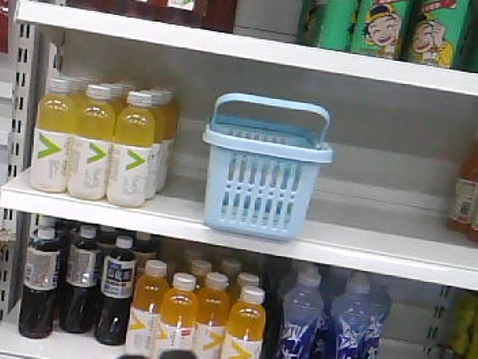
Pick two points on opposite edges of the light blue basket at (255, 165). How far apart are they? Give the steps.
Real span: about 14.4 cm
Edge pixels: (211, 158), (318, 175)
Span in the image = sqrt((318 - 211)^2 + (175 - 158)^2) = 108 px
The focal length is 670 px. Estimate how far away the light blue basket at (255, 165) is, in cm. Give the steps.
Distance from the camera = focal length * real span / span in the image = 670 * 14.4 / 108 = 89.3 cm
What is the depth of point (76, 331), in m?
1.101
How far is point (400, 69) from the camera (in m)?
0.972
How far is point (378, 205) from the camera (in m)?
1.234
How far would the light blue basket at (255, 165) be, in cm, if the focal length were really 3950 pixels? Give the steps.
Distance from the camera = focal length * real span / span in the image = 3950 * 14.4 / 108 = 526.7 cm
